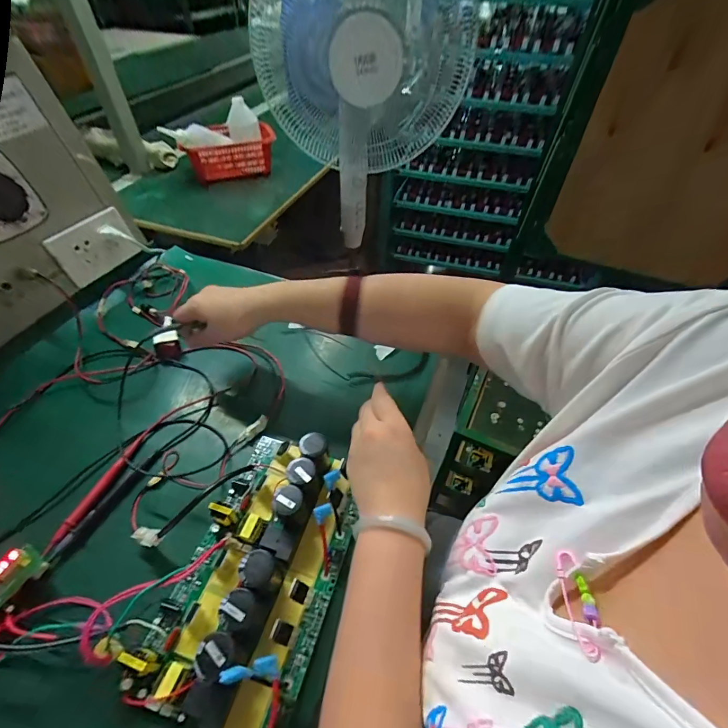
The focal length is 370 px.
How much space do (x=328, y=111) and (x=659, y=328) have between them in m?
0.712

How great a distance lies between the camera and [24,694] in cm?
28.7

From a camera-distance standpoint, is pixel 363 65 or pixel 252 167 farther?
pixel 252 167

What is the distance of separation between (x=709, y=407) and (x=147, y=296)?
0.673 metres

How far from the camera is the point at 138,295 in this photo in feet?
1.919

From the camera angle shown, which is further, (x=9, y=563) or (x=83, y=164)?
(x=83, y=164)

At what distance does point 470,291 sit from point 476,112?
3.144ft

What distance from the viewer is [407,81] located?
110.7 centimetres

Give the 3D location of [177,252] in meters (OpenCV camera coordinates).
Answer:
(-0.331, -0.196, 0.660)

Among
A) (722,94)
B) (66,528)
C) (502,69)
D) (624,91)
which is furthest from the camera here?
(502,69)

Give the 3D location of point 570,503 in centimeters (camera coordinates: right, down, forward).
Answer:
(14.4, 9.7, 25.2)

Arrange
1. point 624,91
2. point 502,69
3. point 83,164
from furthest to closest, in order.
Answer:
point 502,69, point 624,91, point 83,164

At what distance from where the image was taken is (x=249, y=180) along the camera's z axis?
34.29 inches

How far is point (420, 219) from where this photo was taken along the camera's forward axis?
1.341 meters

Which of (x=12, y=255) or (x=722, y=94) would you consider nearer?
(x=12, y=255)

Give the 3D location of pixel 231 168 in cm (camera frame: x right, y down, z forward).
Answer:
(-30.3, -44.5, 85.6)

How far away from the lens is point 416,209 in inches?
50.94

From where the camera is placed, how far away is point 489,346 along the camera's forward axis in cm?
35.8

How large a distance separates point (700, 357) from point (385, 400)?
0.238 meters

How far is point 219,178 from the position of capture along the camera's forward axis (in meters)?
0.856

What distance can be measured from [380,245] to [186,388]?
1109mm

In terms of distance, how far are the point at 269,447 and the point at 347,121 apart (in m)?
0.642

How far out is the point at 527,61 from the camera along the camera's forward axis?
1.003 m
